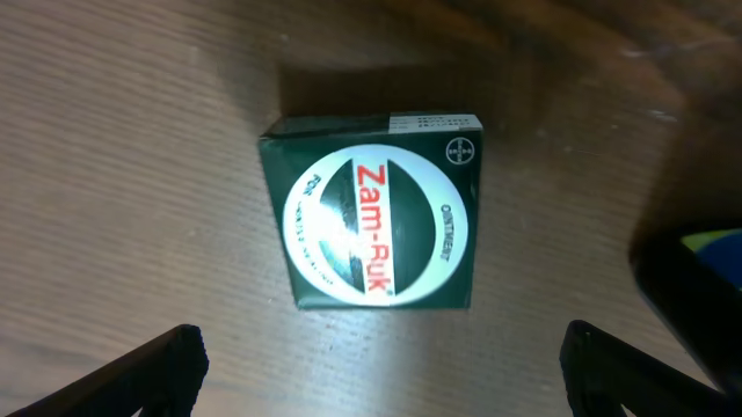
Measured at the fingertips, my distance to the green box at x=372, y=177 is 44 millimetres.
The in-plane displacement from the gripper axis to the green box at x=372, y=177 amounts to 1 millimetre to the right and 34 millimetres up.
